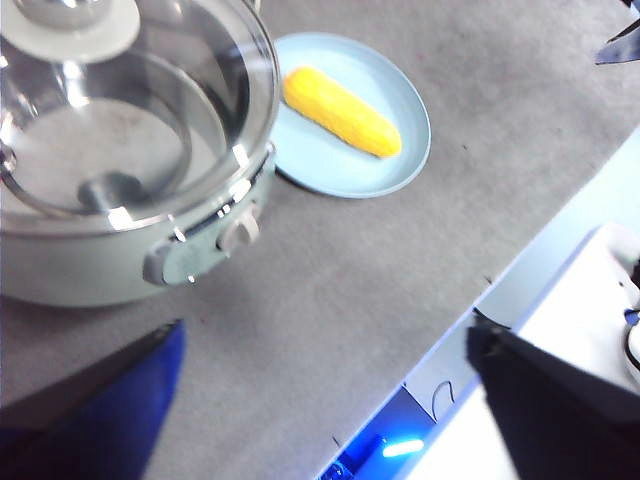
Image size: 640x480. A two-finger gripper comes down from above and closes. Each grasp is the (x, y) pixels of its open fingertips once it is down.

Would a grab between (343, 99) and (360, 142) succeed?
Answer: No

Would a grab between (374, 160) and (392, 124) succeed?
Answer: No

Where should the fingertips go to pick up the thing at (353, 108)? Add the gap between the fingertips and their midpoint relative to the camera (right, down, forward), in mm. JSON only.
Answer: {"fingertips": [[340, 144], [348, 87]], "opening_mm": 74, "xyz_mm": [17, -126, 457]}

